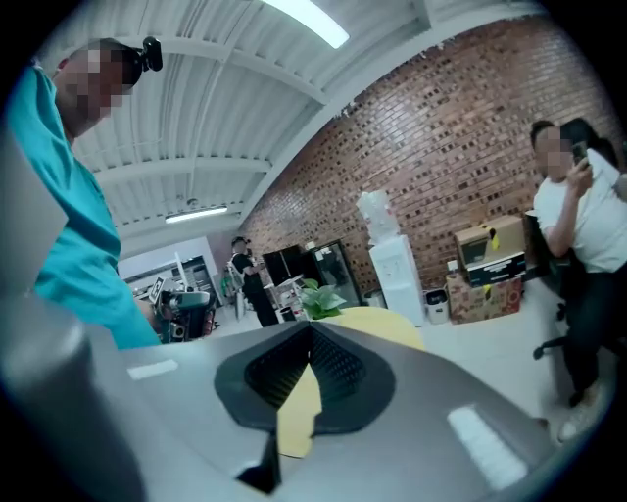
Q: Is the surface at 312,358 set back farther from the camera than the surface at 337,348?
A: Yes.
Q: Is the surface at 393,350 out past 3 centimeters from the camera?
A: Yes.
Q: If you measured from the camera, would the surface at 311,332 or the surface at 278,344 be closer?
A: The surface at 278,344.
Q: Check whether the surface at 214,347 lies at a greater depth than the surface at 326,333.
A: No.
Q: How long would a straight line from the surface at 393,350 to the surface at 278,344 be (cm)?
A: 6.1 centimeters.
